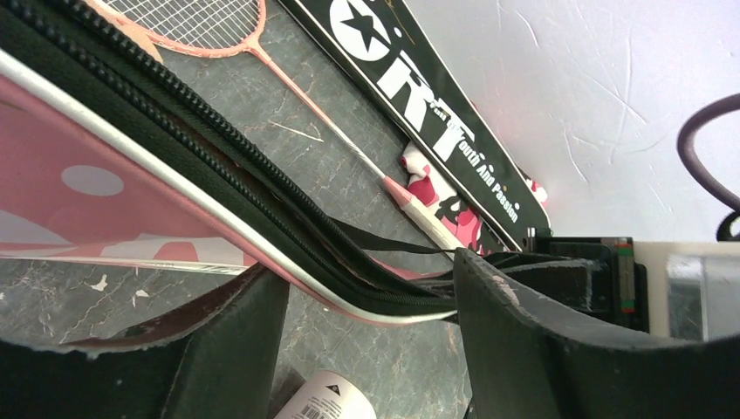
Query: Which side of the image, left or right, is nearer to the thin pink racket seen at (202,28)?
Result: left
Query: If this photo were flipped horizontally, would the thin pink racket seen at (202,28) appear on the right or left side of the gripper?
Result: right
